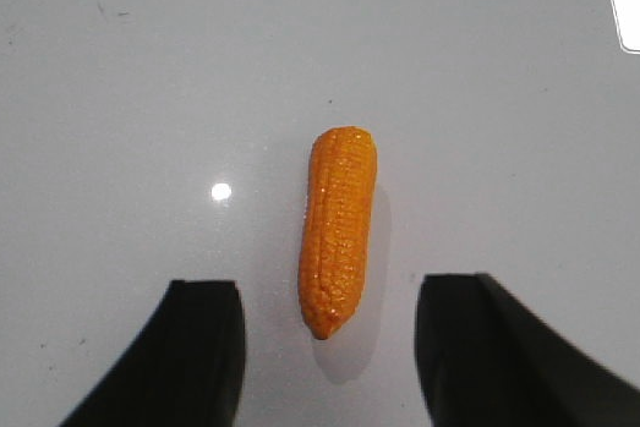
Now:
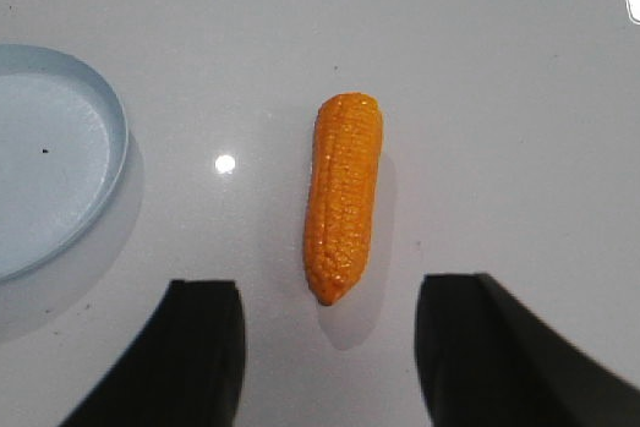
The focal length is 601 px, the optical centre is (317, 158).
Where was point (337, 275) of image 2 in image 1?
[332, 309]
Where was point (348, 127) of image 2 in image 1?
[342, 161]
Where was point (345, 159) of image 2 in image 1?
[340, 192]
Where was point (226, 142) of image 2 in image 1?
[223, 175]
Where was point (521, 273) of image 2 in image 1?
hidden
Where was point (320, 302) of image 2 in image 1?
[315, 336]
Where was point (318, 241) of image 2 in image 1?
[313, 275]
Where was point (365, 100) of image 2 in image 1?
[359, 134]
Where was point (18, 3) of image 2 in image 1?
[19, 38]
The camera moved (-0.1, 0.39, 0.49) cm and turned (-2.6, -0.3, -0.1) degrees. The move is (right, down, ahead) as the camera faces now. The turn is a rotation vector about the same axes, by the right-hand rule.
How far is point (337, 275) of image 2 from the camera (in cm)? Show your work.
Same point in image 1: (332, 309)
Lens distortion: small
With the camera's turn undone = (332, 309) rotated by (2.6, 0.3, 0.1) degrees = (335, 280)
Disparity in y = 280 - 275 = 5 px, too small to triangulate
Depth ~ 33.0 cm
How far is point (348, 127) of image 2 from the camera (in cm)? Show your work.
Same point in image 1: (342, 161)
Lens distortion: small
With the camera's turn undone = (342, 161) rotated by (2.6, 0.3, 0.1) degrees = (345, 134)
Disparity in y = 134 - 127 = 7 px, too small to triangulate
Depth ~ 36.6 cm
